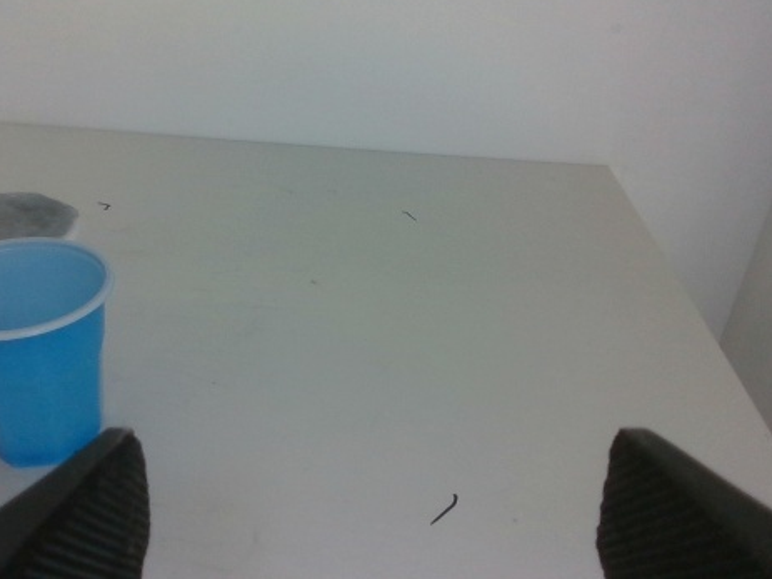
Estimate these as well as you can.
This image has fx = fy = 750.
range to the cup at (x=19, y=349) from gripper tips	19.6cm
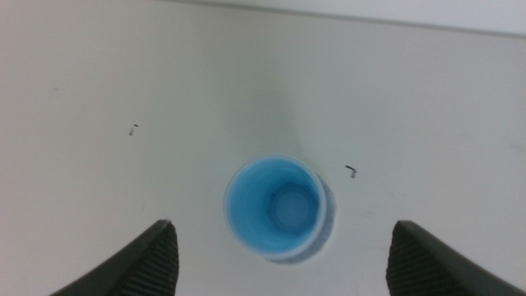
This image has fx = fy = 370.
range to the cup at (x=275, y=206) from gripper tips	22.2cm
